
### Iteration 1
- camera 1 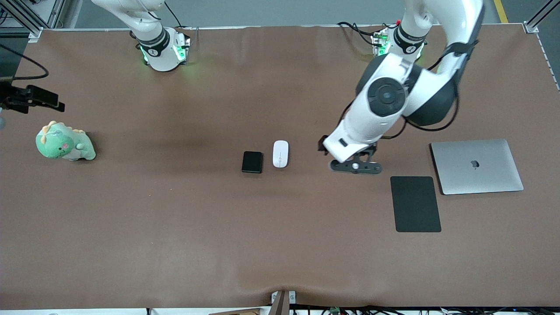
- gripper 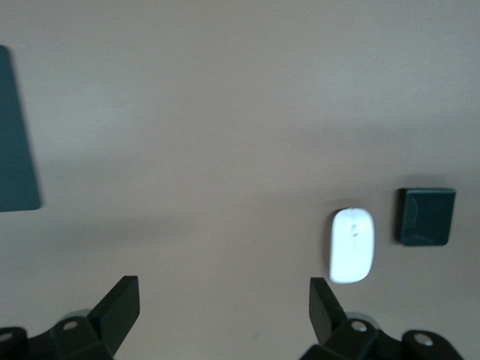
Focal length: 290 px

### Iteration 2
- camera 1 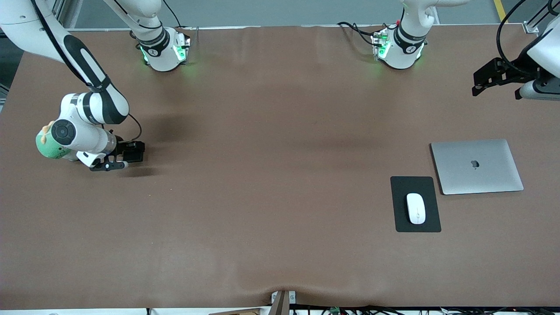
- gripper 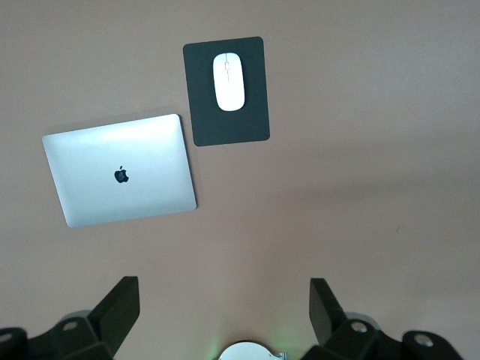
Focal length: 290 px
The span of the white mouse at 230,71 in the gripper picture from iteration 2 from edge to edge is 5.9 centimeters.
